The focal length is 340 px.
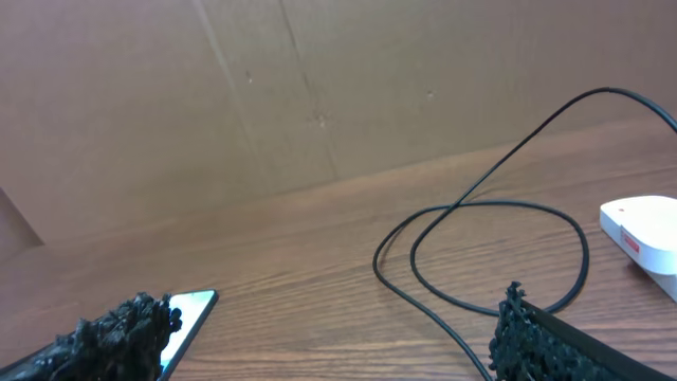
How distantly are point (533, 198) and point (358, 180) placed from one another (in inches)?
11.56

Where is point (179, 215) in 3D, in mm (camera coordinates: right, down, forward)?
(-353, 60, 773)

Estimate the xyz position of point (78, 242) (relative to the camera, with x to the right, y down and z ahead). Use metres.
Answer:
(-0.623, 0.131, 0.824)

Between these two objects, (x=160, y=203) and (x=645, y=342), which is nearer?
(x=645, y=342)

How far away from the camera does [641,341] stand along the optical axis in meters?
0.240

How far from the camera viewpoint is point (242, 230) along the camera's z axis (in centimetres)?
60.2

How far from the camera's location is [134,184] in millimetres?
758

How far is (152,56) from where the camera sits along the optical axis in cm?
62.1

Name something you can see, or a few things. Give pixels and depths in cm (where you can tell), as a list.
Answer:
- brown cardboard wall [316, 86]: 59.5 cm
- cable [497, 202]

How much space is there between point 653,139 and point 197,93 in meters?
0.715

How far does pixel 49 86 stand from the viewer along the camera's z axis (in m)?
0.685

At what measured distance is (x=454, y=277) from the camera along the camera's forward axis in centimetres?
34.9

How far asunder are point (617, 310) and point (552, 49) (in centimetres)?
40.4

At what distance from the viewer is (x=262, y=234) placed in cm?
56.3

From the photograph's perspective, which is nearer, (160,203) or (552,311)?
(552,311)

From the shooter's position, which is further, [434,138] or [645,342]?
[434,138]

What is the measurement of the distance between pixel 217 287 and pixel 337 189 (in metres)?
0.266

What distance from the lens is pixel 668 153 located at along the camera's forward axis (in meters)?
0.416
